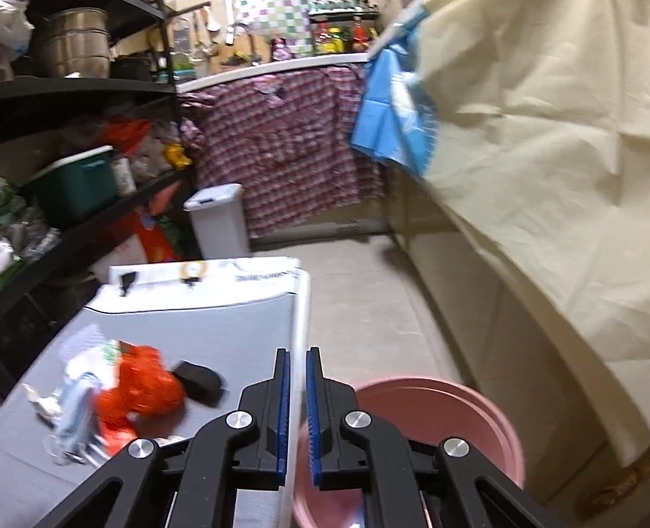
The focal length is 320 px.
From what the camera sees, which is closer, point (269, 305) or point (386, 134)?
point (269, 305)

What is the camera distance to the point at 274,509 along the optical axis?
0.20 m

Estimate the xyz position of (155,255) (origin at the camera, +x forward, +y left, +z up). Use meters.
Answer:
(0.996, 0.590, 0.035)

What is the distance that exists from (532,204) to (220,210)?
106.6cm

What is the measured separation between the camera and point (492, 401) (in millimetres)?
470

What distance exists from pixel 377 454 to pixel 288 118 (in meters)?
1.31

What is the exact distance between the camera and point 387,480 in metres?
0.06

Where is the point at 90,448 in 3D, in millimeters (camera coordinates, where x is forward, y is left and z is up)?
(241, 264, -209)

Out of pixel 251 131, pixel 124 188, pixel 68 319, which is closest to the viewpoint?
pixel 68 319

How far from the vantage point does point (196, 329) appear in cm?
44.7

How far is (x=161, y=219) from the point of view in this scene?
113.4 cm

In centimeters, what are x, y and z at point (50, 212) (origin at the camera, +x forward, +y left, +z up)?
(54.7, 65.5, 13.9)

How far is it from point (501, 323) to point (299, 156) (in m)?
1.06

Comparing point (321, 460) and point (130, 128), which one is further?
point (130, 128)

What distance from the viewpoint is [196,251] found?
4.237 feet

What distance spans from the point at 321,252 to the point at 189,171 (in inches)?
26.88

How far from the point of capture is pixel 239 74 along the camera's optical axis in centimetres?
110.6

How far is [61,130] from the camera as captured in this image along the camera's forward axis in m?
0.68

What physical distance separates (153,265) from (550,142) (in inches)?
27.20

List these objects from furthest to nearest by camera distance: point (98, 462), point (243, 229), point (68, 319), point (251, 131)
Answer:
point (243, 229), point (251, 131), point (68, 319), point (98, 462)

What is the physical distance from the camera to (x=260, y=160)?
4.169ft

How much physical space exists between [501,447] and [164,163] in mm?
1400

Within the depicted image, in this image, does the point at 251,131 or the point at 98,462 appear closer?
the point at 98,462
